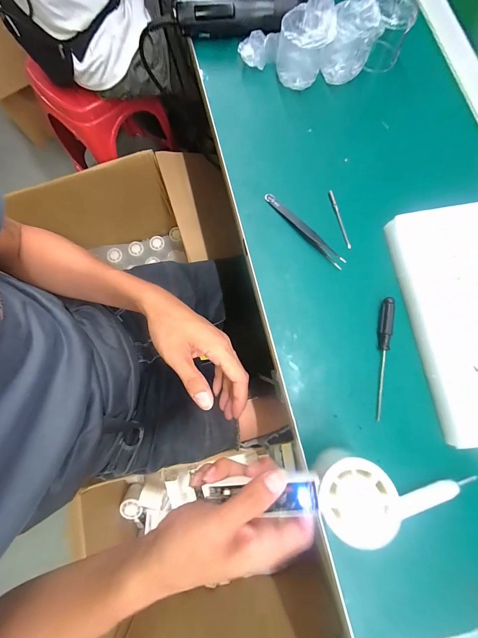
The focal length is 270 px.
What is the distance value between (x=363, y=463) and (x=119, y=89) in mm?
931

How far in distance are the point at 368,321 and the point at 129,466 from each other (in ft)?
1.366

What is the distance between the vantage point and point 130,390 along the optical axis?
1.358 ft

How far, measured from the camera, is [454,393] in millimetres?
283

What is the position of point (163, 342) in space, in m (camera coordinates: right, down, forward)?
(-0.080, 0.025, 0.288)

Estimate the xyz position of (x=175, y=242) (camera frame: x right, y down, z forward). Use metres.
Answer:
(-0.247, -0.297, 1.051)

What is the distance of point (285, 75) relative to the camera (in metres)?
0.378

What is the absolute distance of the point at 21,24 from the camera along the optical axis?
60.5 cm

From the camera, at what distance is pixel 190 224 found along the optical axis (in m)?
0.707

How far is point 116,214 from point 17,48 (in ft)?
1.771

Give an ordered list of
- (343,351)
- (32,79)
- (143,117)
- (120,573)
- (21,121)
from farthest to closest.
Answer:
(21,121), (143,117), (32,79), (343,351), (120,573)

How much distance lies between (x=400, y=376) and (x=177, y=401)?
32.7 cm

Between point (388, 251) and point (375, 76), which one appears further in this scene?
point (375, 76)

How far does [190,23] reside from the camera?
375mm

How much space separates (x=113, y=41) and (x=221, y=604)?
1309 millimetres

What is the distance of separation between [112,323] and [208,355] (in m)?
0.207

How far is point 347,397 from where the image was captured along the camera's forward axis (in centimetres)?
29.6

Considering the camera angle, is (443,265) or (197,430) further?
(197,430)

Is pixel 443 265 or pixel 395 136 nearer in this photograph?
pixel 443 265

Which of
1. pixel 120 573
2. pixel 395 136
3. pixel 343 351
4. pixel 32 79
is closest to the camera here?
pixel 120 573

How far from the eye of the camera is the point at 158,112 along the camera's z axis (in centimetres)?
86.3

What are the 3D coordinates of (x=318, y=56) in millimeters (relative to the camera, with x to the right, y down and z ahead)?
(101, -332, 343)

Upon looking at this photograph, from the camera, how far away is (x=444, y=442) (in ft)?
0.919
